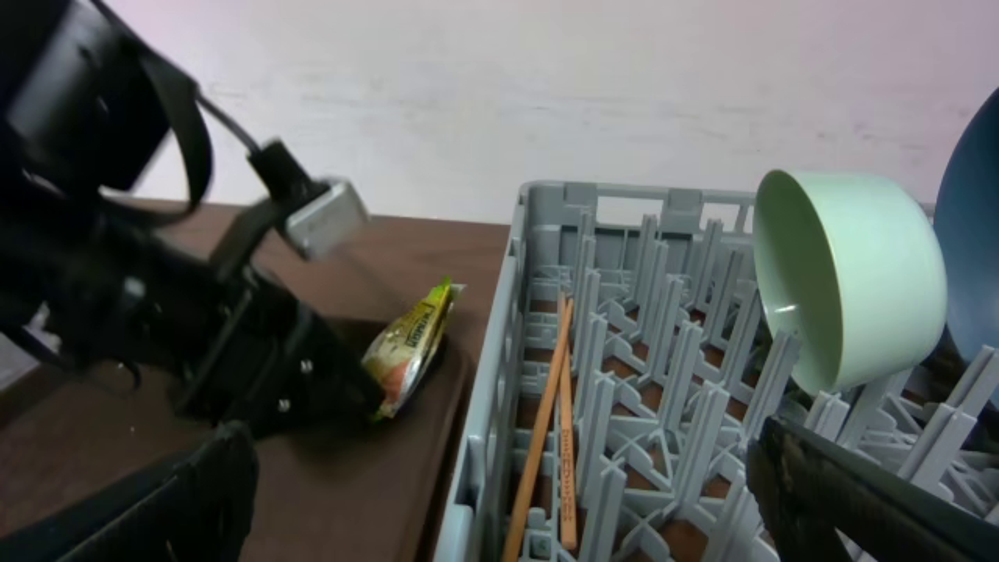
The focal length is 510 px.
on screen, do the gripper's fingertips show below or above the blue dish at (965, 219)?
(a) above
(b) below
b
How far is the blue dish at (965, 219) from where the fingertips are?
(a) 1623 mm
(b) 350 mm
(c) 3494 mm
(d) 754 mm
b
